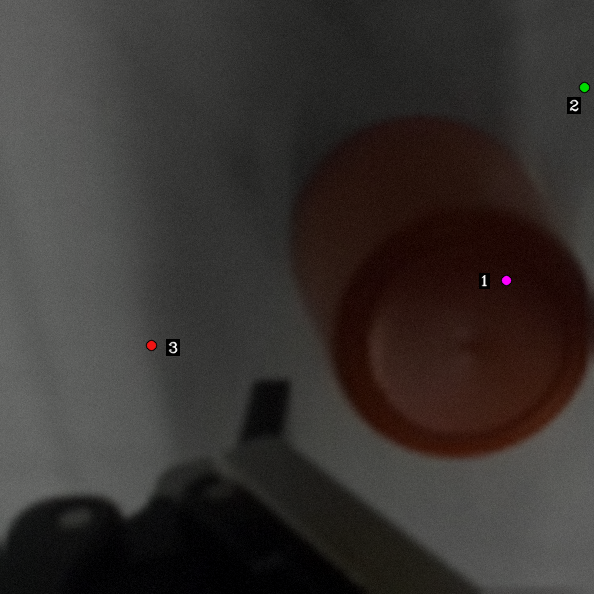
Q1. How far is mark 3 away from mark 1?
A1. 12.8cm

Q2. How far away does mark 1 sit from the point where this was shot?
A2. 15.6cm

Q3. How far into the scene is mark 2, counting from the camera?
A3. 22.0cm

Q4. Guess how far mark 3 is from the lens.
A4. 24.7cm

